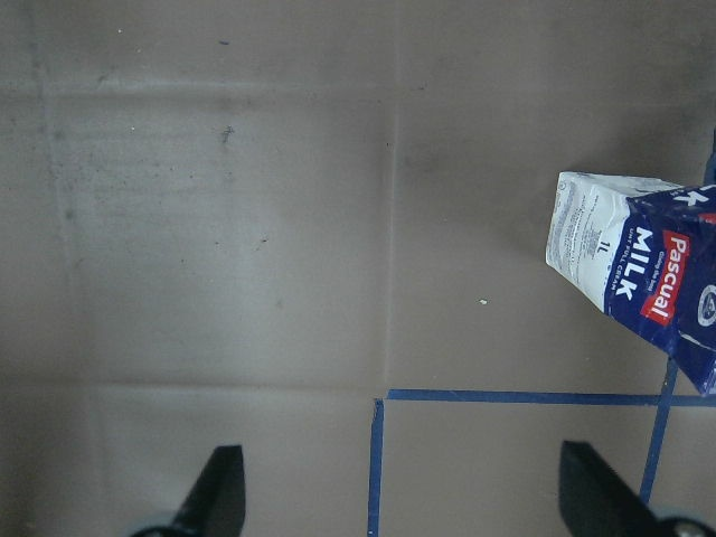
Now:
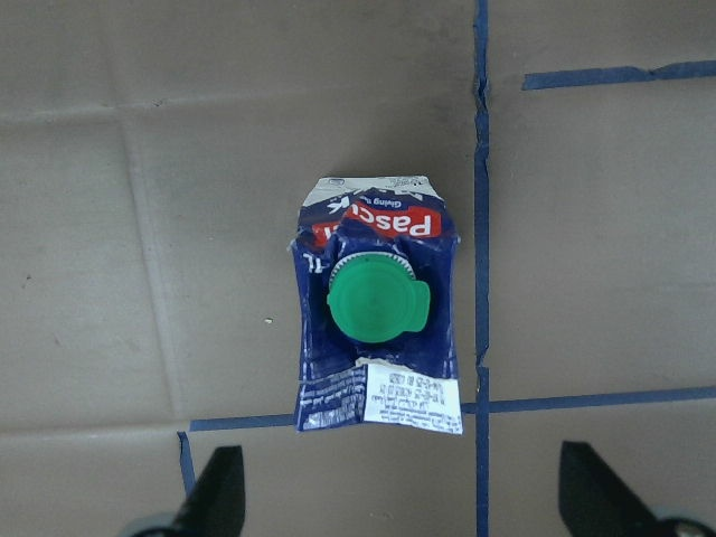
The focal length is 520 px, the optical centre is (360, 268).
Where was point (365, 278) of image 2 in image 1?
out of view
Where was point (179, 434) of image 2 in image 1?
[376, 401]
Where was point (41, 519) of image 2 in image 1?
hidden
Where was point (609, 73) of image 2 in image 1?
out of view
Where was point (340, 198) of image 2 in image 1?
[681, 194]
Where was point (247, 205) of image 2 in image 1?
[486, 191]
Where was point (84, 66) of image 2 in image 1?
[360, 46]
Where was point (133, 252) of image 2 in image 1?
[370, 226]
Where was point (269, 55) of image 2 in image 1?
[536, 52]
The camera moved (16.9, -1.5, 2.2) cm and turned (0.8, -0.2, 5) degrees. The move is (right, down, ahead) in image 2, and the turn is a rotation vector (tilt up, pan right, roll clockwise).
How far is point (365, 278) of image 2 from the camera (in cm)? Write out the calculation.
Match in image 1: out of view, so can't triangulate
Depth by eye ≈ 18.1 cm
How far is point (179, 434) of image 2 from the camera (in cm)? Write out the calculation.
Match in image 1: (376, 401)
Lens distortion: small
Without the rotation = (376, 401) rotated by (-0.8, 0.2, -5) degrees = (390, 407)
Parallax in x = 390 - 179 = 211 px
Pixels from centre = 390 - 360 = 30 px
Depth = (focal length · move right - pixels from centre · move ahead) / parallax = (520 · 16.9 - 30 · 2.2) / 211 = (8788 - 66) / 211 = 8722 / 211 = 41.3 cm
